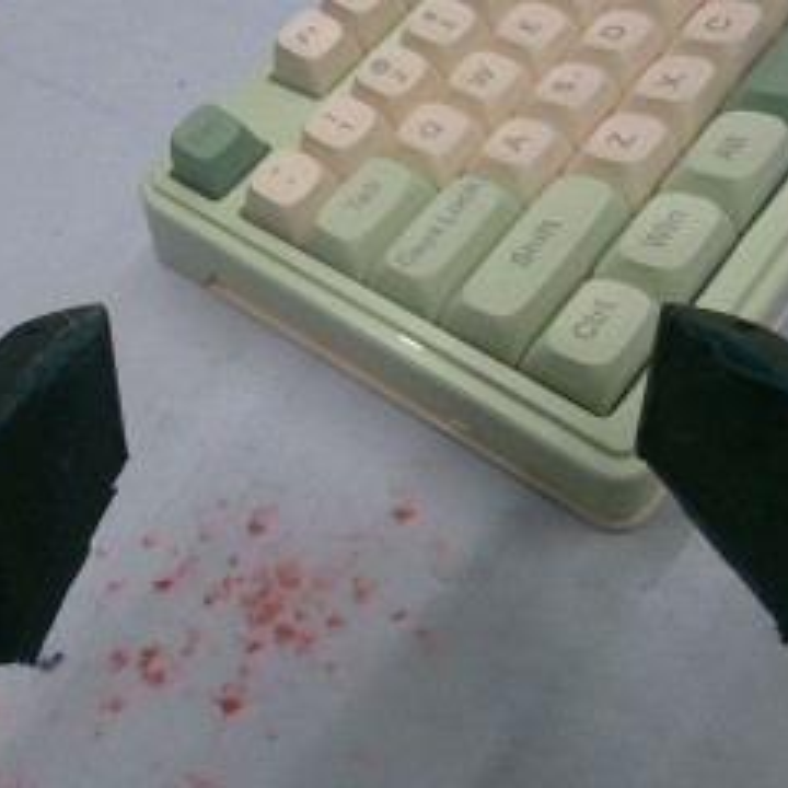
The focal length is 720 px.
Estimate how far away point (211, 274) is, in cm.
18.7
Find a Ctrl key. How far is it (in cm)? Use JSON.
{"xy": [589, 352], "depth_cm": 12.2}
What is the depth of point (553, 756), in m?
0.12
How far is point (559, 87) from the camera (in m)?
0.15
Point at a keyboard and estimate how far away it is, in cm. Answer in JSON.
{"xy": [481, 172], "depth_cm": 15.1}
